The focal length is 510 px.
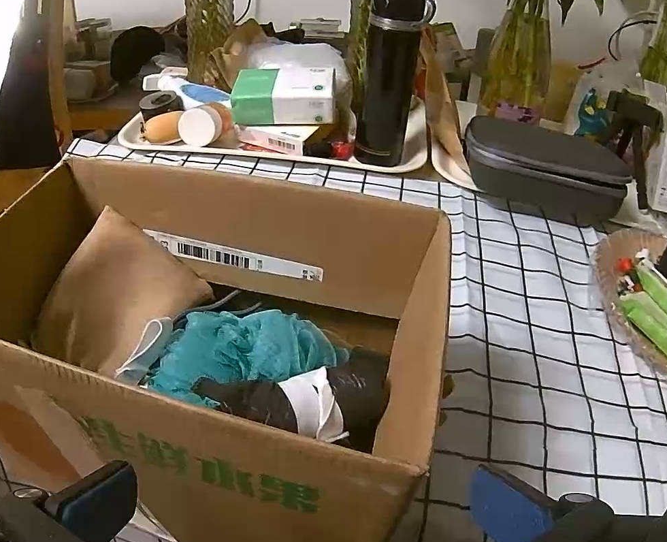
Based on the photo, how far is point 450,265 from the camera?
0.242 metres

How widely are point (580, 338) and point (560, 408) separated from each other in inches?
3.79

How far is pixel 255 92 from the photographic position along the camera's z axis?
63.4 centimetres

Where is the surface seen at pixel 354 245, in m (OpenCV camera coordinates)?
(0.013, -0.015, 0.307)

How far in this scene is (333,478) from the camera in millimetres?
172

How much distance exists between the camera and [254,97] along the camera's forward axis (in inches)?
24.82

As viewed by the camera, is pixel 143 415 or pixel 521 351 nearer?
pixel 143 415

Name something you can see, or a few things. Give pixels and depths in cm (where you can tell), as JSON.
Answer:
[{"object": "tan pillow", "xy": [108, 298], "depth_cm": 31.4}, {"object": "white tray", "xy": [273, 148], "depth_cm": 67.0}, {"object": "white band", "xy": [305, 402]}, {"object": "teal mesh puff", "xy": [243, 347]}, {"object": "black flask", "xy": [391, 74], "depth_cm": 58.6}, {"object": "green-white tissue box", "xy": [285, 94], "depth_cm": 62.9}]

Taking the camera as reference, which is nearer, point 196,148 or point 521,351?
point 521,351

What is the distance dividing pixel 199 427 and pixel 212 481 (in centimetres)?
3.8

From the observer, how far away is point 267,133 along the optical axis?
65.7 centimetres

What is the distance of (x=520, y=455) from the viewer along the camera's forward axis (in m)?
0.348

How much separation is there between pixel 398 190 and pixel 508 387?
0.990 feet

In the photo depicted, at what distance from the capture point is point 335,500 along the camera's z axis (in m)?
0.181

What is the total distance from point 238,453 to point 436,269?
0.448 feet

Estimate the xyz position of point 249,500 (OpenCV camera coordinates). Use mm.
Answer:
(-35, 97, 199)

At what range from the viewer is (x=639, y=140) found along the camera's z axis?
2.090 feet

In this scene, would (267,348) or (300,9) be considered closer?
(267,348)
